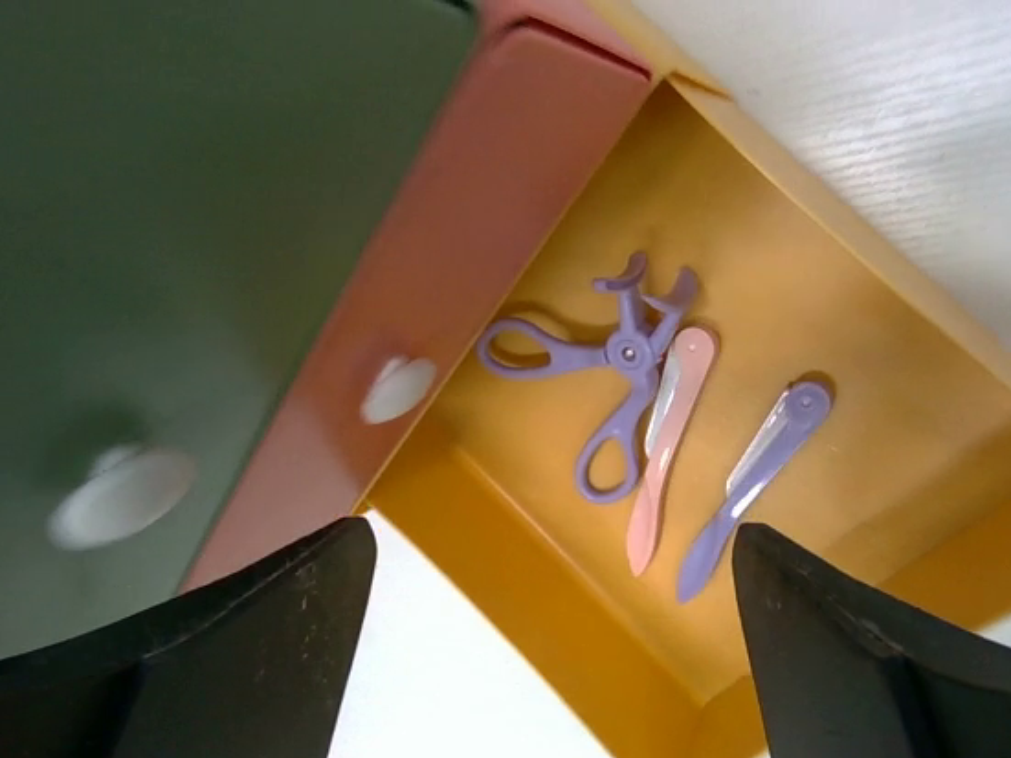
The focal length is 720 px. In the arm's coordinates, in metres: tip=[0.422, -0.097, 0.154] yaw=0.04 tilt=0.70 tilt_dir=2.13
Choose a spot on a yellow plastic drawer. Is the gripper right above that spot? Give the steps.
Yellow plastic drawer: pixel (947, 485)
Spot straight below the gripper: (702, 406)
Error right in the image ≈ 0.083 m
Error up in the image ≈ -0.019 m
Image right, in the arm's axes = (cos(yaw), sin(yaw)) = (cos(0.04), sin(0.04)) = (0.999, 0.040)
Image up, in the arm's axes = (-sin(yaw), cos(yaw)) = (-0.040, 0.999)
Move = error right * image right + error up * image up = 0.083 * (0.999, 0.040) + (-0.019) * (-0.040, 0.999) = (0.084, -0.016) m
New position = tip + move = (0.422, -0.097) + (0.084, -0.016) = (0.506, -0.113) m
Length of the move = sqrt(0.084^2 + (-0.016)^2) = 0.086 m
Lined up (within 0.02 m)? 0.086 >= 0.02, so no
